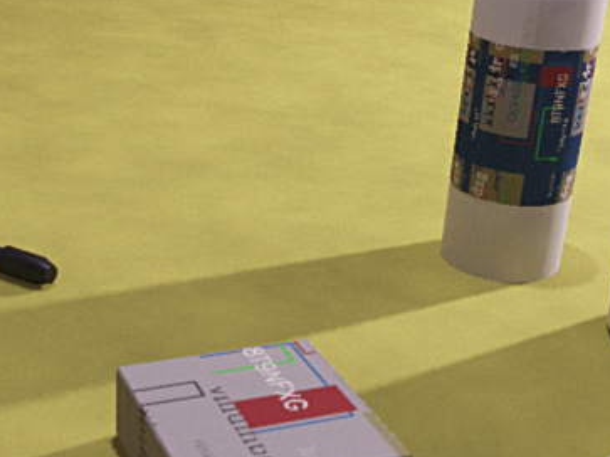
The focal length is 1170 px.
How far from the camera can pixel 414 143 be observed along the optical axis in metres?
0.764

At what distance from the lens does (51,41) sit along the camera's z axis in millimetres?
940

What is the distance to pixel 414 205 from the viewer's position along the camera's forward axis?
662mm

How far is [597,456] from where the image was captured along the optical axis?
43.9 centimetres

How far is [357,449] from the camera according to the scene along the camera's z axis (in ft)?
1.244

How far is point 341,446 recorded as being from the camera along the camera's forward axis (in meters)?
0.380

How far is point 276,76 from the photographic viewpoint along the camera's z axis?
34.99 inches

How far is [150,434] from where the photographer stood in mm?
384

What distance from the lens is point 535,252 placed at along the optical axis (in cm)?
57.3
